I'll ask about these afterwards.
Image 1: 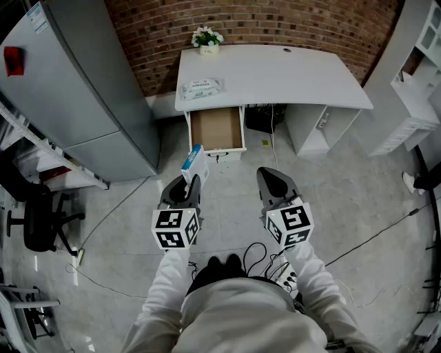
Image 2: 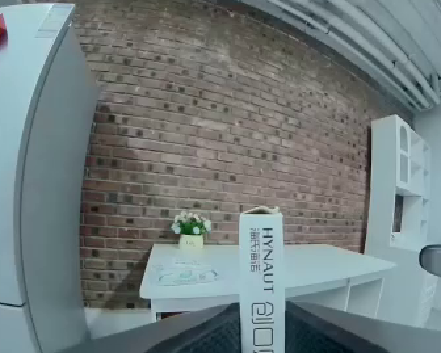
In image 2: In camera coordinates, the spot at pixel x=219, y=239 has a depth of 109.4 centimetres.
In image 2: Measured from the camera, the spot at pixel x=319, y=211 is 132.7 centimetres away.
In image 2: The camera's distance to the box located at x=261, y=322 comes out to 8.2 centimetres.
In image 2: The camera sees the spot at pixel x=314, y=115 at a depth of 136.9 centimetres.
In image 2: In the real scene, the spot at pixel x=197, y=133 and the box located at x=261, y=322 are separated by 108.1 centimetres, point to point.
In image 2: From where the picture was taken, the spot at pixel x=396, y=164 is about 124.9 centimetres away.
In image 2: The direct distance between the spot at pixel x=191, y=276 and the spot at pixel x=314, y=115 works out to 137.6 centimetres.
